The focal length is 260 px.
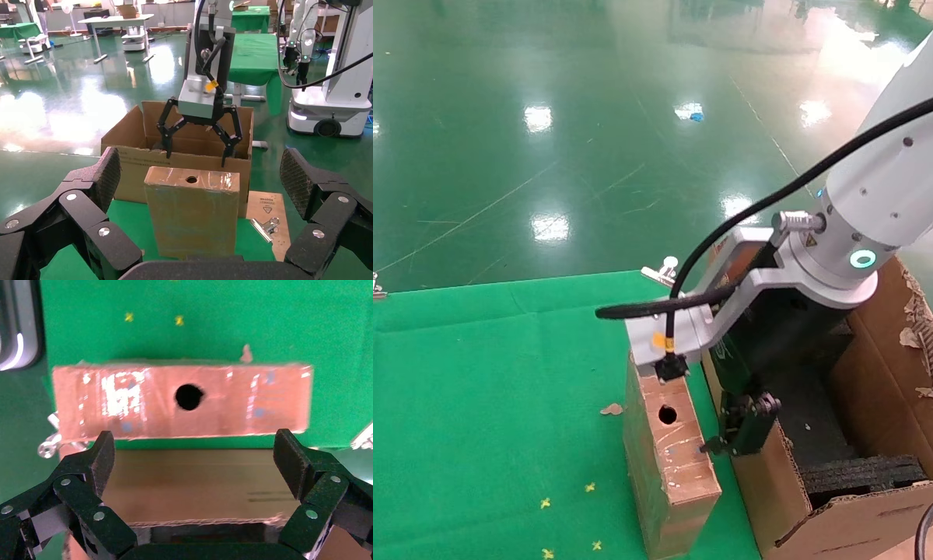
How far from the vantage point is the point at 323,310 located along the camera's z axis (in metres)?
0.359

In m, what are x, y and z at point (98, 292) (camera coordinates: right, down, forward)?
(-0.120, -0.173, 0.342)

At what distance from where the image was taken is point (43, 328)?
352mm

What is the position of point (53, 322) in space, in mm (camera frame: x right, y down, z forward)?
(-184, -135, 344)

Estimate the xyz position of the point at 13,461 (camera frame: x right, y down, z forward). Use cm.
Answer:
(-27.6, 6.7, 39.3)

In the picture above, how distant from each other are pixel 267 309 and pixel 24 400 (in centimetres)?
37.7

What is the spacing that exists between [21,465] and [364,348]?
0.550m

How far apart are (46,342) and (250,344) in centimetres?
29.2

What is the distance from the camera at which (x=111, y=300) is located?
0.346 m

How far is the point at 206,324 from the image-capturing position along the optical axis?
358mm

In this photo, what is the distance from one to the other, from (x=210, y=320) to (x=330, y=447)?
27.4 cm

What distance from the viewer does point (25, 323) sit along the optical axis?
33.8 centimetres

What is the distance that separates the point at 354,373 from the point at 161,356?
28.6 centimetres

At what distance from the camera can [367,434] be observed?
1.335 ft

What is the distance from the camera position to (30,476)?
400 mm

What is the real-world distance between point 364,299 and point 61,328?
16.62 inches

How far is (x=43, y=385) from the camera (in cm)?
36.9

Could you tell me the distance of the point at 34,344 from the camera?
0.350m
